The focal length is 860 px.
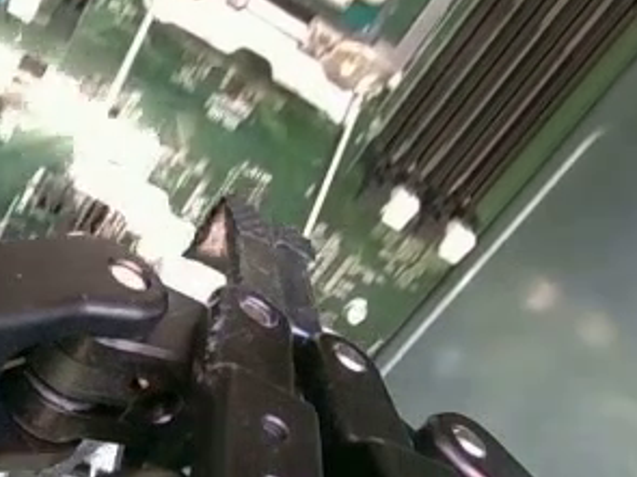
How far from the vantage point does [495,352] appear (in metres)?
0.241

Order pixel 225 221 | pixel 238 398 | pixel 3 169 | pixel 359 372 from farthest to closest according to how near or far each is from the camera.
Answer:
1. pixel 3 169
2. pixel 225 221
3. pixel 359 372
4. pixel 238 398

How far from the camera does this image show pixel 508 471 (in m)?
0.120

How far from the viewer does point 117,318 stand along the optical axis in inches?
4.07

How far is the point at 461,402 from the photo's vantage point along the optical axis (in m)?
0.242

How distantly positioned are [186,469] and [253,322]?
0.036m

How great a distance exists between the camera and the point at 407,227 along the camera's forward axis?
0.268 meters

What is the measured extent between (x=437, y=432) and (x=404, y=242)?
0.152 meters

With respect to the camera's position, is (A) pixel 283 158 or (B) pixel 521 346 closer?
(B) pixel 521 346

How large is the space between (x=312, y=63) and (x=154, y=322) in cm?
14.1

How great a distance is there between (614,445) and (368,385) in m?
0.088

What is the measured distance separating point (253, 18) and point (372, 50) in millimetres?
33

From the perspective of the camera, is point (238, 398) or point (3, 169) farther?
point (3, 169)

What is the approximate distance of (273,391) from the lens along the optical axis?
0.099 meters

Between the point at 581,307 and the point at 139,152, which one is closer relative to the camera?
the point at 581,307

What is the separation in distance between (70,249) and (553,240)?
0.166 metres

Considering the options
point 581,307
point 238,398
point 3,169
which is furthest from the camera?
point 3,169

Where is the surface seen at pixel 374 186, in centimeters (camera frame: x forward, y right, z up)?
(24.2, 1.5, 1.4)

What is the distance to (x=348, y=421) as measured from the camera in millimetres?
111

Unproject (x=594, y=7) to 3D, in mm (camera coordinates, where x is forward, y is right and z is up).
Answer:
(242, 71, 60)

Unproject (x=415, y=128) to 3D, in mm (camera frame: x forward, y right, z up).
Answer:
(252, 27, 31)

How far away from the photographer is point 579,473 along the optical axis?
194 millimetres

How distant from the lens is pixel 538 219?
0.256m
